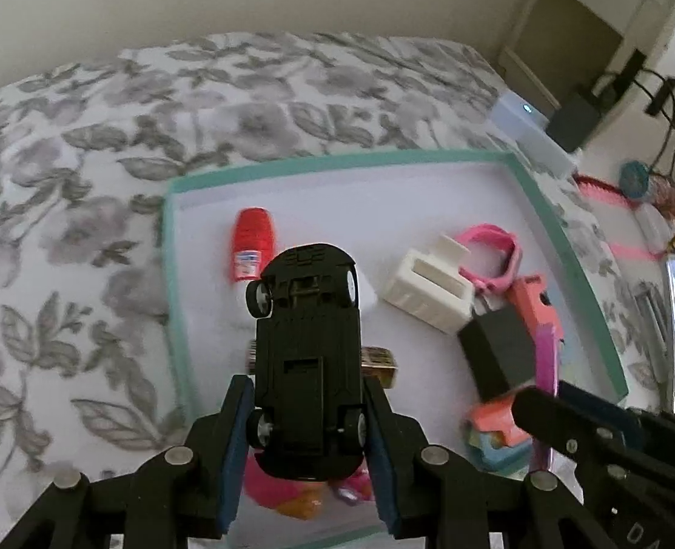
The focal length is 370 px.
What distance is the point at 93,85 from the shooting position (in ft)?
1.00

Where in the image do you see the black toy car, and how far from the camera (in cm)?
(307,360), 10.4 cm

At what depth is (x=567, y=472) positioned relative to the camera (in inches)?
8.01

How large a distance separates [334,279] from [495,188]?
0.26 metres

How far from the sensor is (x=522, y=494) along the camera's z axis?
0.07 m

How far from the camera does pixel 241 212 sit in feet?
0.76

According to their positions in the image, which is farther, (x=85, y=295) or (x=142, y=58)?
(x=142, y=58)

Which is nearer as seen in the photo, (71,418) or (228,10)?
(71,418)

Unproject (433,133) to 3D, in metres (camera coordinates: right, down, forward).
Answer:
(0.093, -0.133, 0.329)

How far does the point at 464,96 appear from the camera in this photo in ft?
1.26

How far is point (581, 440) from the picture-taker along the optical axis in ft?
0.34

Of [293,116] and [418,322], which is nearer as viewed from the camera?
[418,322]

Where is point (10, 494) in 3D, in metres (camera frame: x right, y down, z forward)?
(-0.201, 0.137, 0.133)

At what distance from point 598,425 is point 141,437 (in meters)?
0.22

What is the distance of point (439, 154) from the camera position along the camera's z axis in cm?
28.3

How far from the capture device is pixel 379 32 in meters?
0.46

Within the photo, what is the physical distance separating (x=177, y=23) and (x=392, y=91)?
0.948 ft

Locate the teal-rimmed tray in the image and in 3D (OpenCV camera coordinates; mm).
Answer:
[176, 299], at (-90, 14, 195)

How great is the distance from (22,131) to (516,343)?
480 mm
